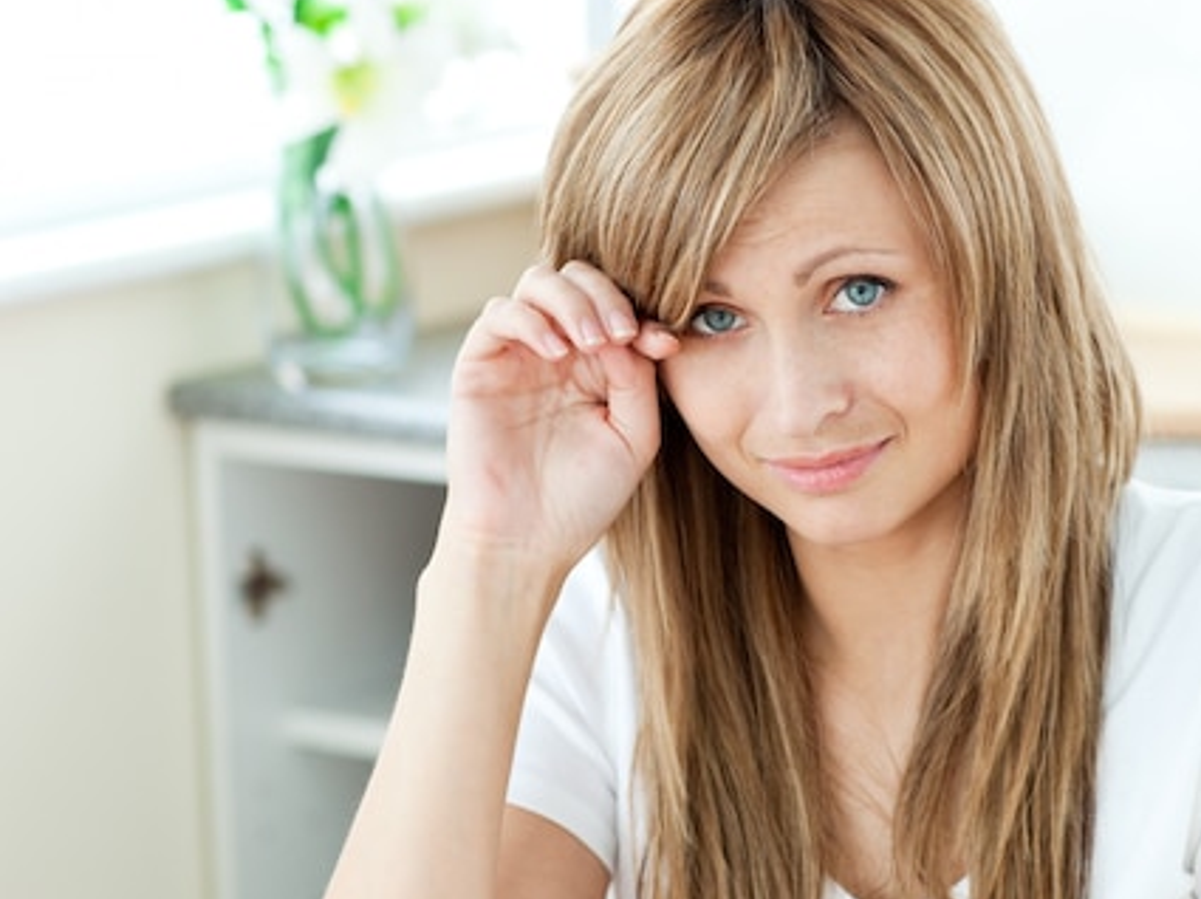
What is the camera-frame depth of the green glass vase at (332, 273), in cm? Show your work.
Opposite edges: (329, 126), (327, 384)
Physical span across the view ≈ 22.0 cm
Apparent span = √((329 − 327)² + (384 − 126)²) = 258 px
Focal length ≈ 2900 px
Depth = focal length × physical span / apparent span = 2900 × 22.0 / 258 = 247.3 cm
